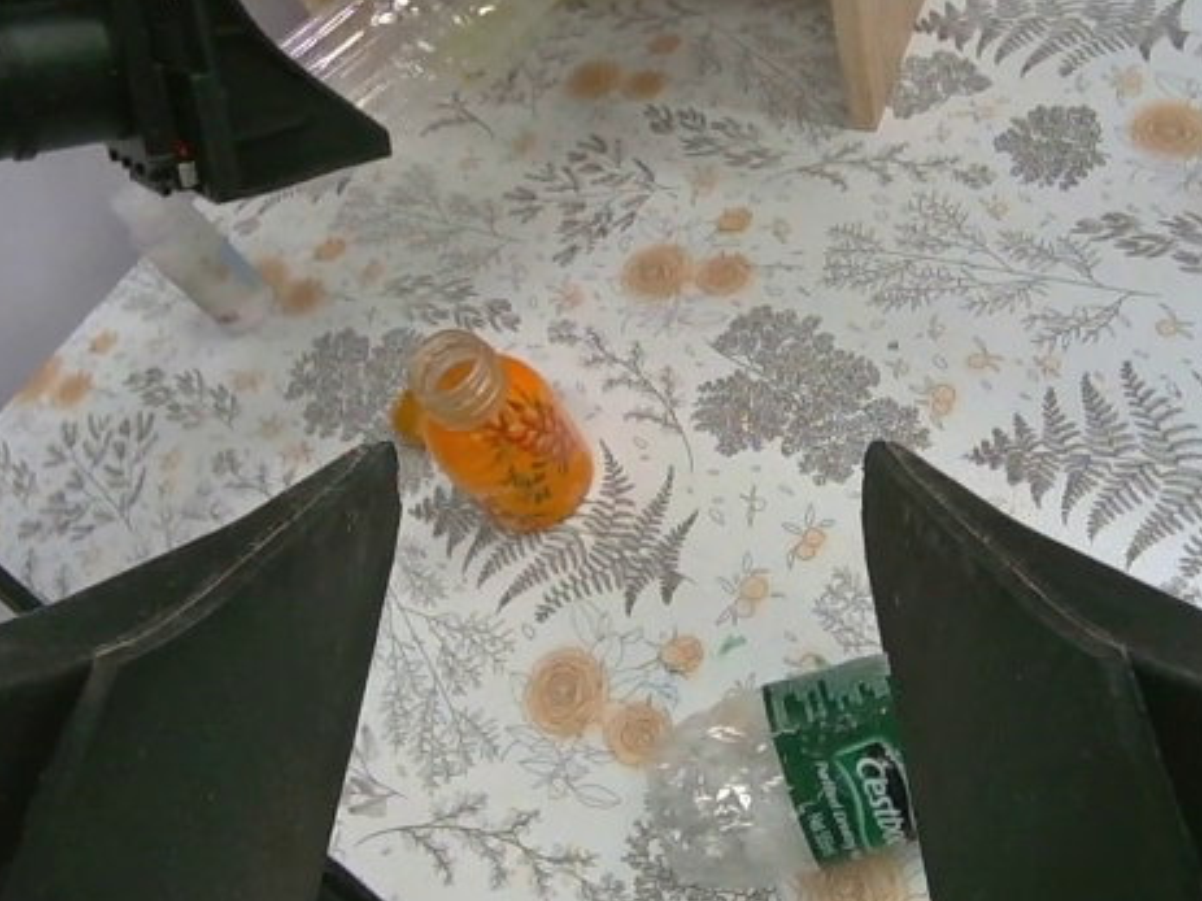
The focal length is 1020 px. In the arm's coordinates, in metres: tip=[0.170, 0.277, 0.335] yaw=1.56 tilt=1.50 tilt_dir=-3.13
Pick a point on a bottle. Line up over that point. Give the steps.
Bottle: at (759, 806)
Going straight down, the gripper lands at: (860, 819)
Offset right in the image ≈ -0.039 m
Offset up in the image ≈ 0.010 m
Image right, in the arm's axes = (cos(yaw), sin(yaw)) = (cos(1.56), sin(1.56)) = (0.011, 1.000)
Image up, in the arm's axes = (-sin(yaw), cos(yaw)) = (-1.000, 0.011)
Move = offset right * image right + offset up * image up = -0.039 * (0.011, 1.000) + 0.010 * (-1.000, 0.011) = (-0.010, -0.039) m
Target = tip + move = (0.170, 0.277) + (-0.010, -0.039) = (0.160, 0.238) m
Distance to move = sqrt((-0.010)^2 + (-0.039)^2) = 0.040 m
Lined up already (within 0.02 m)? 0.040 >= 0.02, so no
